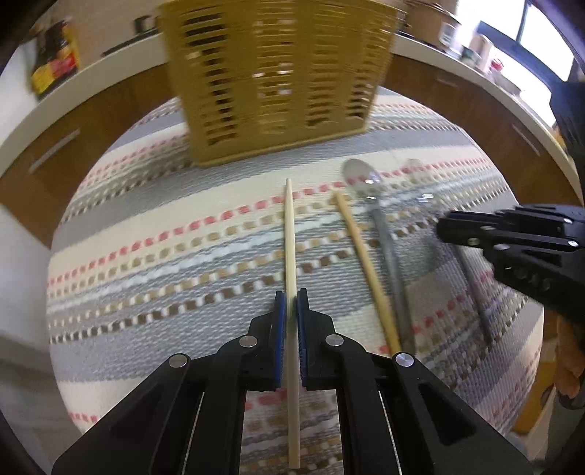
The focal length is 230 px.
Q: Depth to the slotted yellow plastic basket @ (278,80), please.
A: 13.2 cm
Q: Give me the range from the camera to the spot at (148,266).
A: 13.7 cm
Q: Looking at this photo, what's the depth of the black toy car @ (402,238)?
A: I don't see any black toy car in this image.
